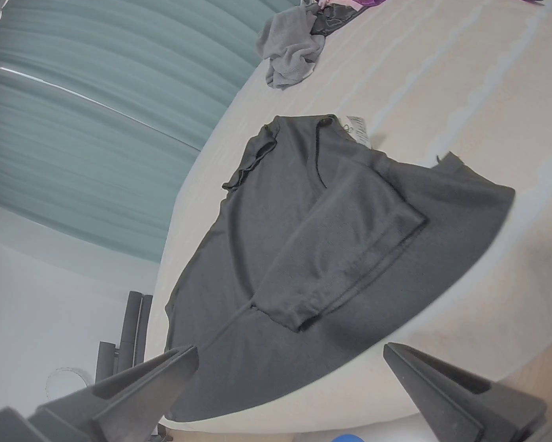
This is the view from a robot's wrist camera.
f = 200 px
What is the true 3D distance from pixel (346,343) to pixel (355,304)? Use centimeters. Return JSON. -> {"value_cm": 2.7}
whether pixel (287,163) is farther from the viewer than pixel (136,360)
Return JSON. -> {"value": false}
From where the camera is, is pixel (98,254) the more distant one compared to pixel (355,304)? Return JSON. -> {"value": true}
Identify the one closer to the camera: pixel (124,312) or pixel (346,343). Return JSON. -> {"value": "pixel (346,343)"}
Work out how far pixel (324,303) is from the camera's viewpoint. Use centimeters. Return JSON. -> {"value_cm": 13.9}
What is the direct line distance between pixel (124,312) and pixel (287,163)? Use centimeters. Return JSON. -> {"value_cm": 254.8}
